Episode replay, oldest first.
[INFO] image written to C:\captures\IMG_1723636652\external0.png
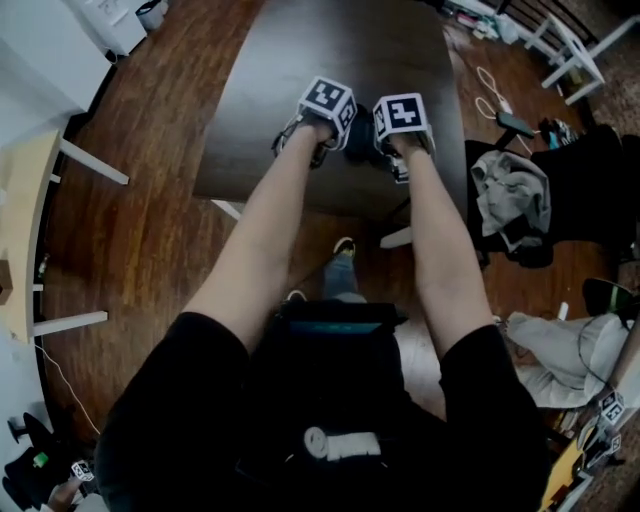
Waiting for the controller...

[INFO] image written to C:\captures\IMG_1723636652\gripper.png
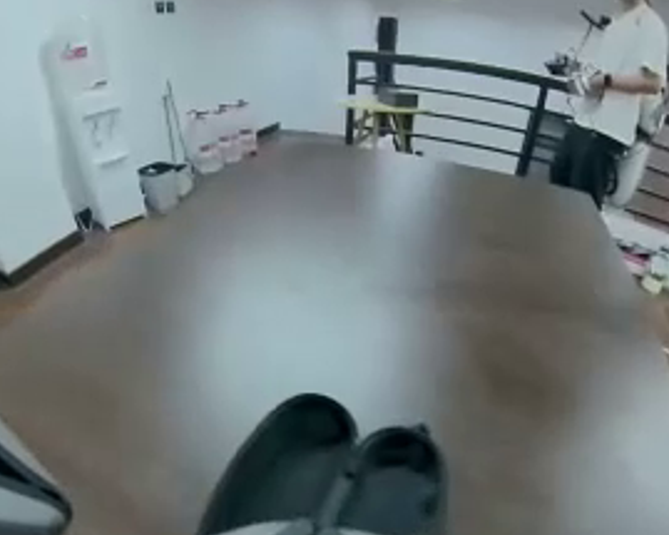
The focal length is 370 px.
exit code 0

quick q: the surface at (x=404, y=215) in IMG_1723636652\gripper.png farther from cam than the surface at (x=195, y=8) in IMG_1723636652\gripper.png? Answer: No
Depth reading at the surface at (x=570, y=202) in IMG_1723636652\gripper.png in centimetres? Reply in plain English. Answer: From where the picture was taken, the surface at (x=570, y=202) in IMG_1723636652\gripper.png is about 80.8 cm away.
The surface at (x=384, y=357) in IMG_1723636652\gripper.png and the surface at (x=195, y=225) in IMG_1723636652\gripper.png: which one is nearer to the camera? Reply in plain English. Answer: Between the surface at (x=384, y=357) in IMG_1723636652\gripper.png and the surface at (x=195, y=225) in IMG_1723636652\gripper.png, the one more in the foreground is the surface at (x=384, y=357) in IMG_1723636652\gripper.png.
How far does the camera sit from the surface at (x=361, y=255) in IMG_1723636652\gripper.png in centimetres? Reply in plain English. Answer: In camera coordinates, the surface at (x=361, y=255) in IMG_1723636652\gripper.png has a depth of 54.9 cm.
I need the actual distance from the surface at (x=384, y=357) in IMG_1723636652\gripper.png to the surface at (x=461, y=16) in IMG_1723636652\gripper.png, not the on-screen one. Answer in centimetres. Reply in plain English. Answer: A string stretched from the surface at (x=384, y=357) in IMG_1723636652\gripper.png to the surface at (x=461, y=16) in IMG_1723636652\gripper.png would measure 634.6 cm.
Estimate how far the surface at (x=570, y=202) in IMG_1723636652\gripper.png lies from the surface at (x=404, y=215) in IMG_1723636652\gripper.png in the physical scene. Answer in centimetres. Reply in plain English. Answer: The actual distance between the surface at (x=404, y=215) in IMG_1723636652\gripper.png and the surface at (x=570, y=202) in IMG_1723636652\gripper.png is close to 44.8 cm.
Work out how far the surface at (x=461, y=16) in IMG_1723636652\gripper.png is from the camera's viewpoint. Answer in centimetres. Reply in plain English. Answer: The depth of the surface at (x=461, y=16) in IMG_1723636652\gripper.png is 508.0 cm.
